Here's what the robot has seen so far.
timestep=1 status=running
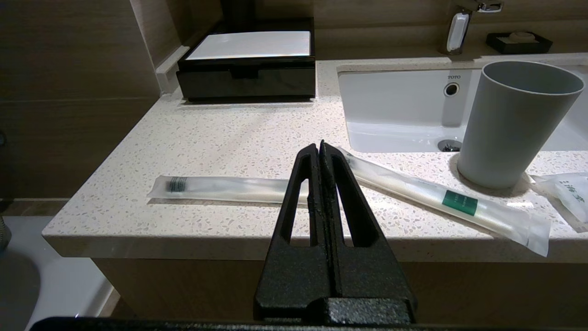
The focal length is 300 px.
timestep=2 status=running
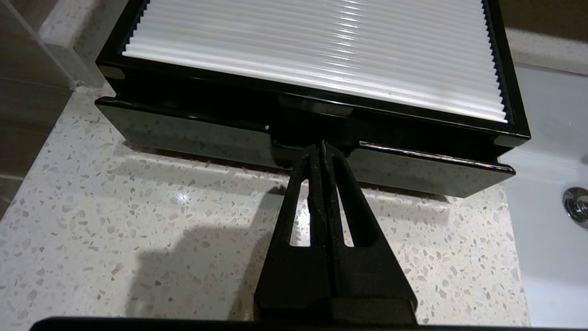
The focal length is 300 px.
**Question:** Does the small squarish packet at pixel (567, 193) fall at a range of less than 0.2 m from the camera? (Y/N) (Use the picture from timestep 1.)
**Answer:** N.

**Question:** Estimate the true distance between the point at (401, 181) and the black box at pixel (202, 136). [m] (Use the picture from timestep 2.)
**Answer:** Roughly 0.118 m.

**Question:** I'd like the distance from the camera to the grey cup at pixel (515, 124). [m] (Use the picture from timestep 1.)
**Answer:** The depth is 0.256 m.

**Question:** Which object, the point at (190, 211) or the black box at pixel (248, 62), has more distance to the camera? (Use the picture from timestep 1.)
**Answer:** I think the black box at pixel (248, 62).

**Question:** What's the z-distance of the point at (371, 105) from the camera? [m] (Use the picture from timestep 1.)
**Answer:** About 0.640 m.

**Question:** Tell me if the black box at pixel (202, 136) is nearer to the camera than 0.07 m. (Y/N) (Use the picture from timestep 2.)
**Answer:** N.

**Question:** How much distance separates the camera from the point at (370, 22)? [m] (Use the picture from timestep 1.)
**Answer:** Maybe 0.658 m.

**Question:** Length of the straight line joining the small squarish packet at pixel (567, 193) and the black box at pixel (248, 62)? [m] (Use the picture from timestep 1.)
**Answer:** The distance is about 0.413 m.

